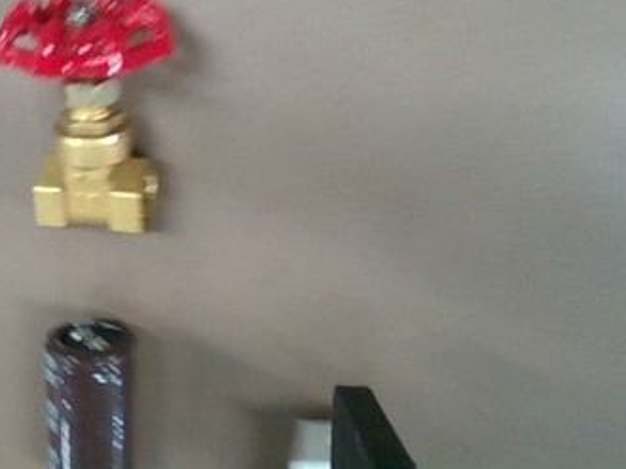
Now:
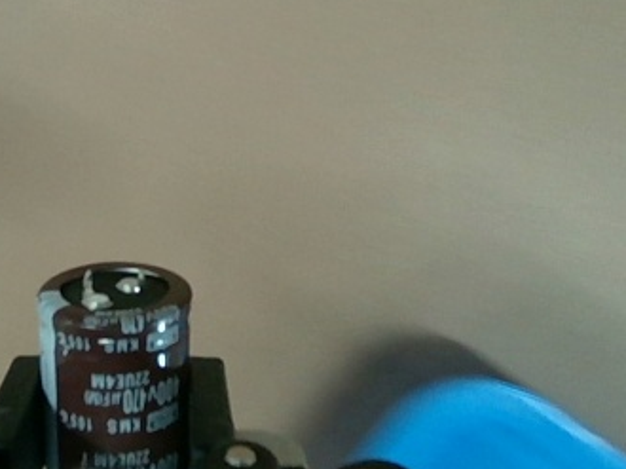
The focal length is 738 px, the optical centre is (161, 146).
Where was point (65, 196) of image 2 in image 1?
out of view
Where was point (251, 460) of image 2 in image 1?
on the gripper
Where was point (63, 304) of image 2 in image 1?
moved
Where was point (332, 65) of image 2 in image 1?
out of view
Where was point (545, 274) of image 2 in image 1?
out of view
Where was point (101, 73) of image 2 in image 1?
out of view
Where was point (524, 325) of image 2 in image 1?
out of view
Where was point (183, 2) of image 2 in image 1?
out of view
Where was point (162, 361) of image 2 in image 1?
moved
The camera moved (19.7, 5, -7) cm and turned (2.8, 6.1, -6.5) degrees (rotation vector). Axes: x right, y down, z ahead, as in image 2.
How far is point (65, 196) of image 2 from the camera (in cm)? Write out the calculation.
In image 1: out of view, so can't triangulate
Depth ~ 30.1 cm
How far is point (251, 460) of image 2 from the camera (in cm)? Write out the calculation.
In image 1: it moves with the camera, so can't triangulate
Depth ~ 11.7 cm
